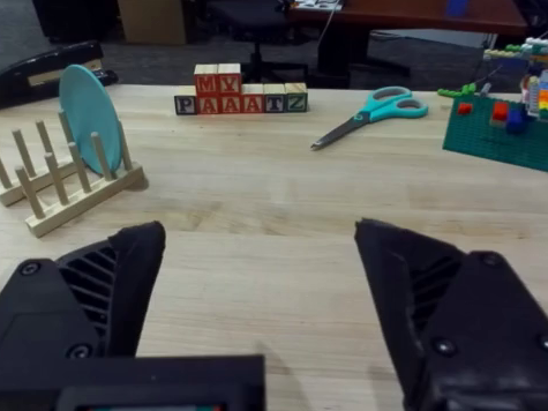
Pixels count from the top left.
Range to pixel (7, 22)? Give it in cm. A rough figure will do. About 321 cm
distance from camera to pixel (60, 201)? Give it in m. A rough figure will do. About 0.40 m
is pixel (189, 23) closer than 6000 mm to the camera Yes
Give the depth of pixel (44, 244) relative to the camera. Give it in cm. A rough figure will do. About 39 cm
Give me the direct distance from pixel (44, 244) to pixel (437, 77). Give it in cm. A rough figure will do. About 252 cm
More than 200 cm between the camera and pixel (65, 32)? Yes
